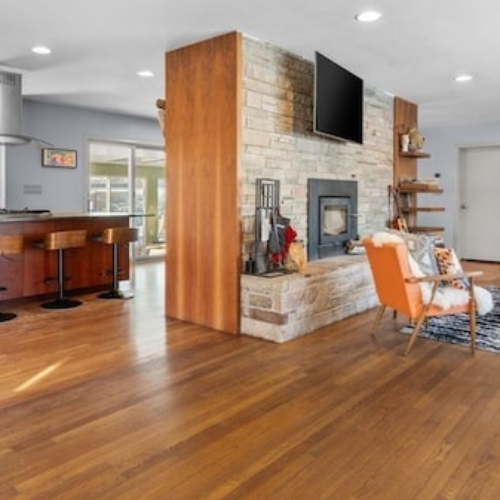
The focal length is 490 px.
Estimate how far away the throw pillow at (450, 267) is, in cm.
411.3
